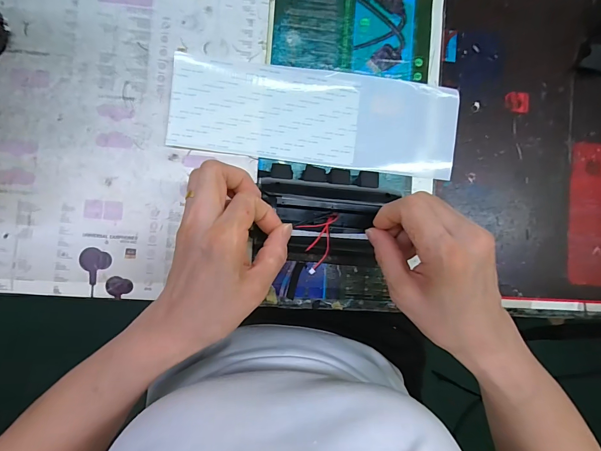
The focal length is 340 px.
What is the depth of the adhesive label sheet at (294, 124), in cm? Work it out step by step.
Endpoints: (170, 100), (455, 133)
Real size ≈ 30.2 cm
Size in pixels = √((455 - 170)² + (133 - 100)²) = 287 px
Distance = focal length × real size / size in pixels = 340 × 30.2 / 287 = 35.8 cm
